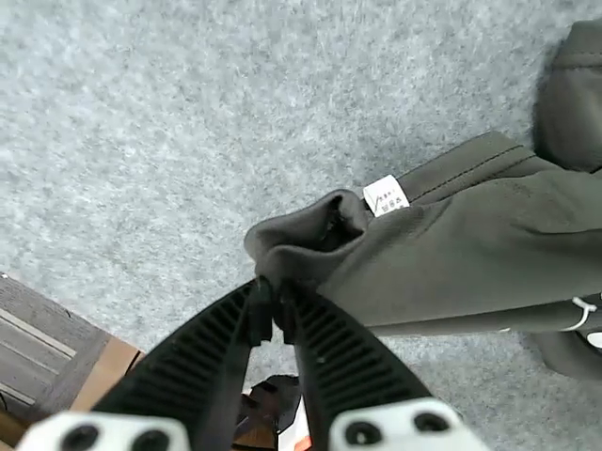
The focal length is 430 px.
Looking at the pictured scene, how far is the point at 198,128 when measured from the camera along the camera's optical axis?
0.19 metres

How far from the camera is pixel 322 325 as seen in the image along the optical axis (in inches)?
4.19

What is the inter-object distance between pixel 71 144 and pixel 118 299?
8.4 cm

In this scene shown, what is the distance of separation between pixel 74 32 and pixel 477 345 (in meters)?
0.25

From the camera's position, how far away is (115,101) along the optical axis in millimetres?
182

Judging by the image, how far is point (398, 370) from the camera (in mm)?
90

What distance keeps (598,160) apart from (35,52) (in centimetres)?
23.4

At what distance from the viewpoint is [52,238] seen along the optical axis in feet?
0.69

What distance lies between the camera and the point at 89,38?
17.2 cm

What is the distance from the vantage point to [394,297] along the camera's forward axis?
0.557 feet

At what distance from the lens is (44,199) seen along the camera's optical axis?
202 millimetres

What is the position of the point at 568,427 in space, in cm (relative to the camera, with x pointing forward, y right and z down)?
(27.2, 17.8, 13.3)

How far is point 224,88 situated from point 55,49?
0.07 m

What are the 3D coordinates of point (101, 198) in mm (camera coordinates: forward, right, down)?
(202, -89, -11)

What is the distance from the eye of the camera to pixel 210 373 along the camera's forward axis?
0.300 feet

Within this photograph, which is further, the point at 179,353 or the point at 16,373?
the point at 16,373

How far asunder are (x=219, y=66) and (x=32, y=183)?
104 mm

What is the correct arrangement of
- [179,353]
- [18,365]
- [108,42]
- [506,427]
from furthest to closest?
[18,365] > [506,427] > [108,42] > [179,353]

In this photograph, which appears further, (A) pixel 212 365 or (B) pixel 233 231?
(B) pixel 233 231

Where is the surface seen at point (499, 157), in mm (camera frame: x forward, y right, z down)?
(179, 87, -27)

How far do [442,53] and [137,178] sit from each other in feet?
0.47

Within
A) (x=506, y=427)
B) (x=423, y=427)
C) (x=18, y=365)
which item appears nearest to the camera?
(x=423, y=427)

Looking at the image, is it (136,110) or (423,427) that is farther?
(136,110)
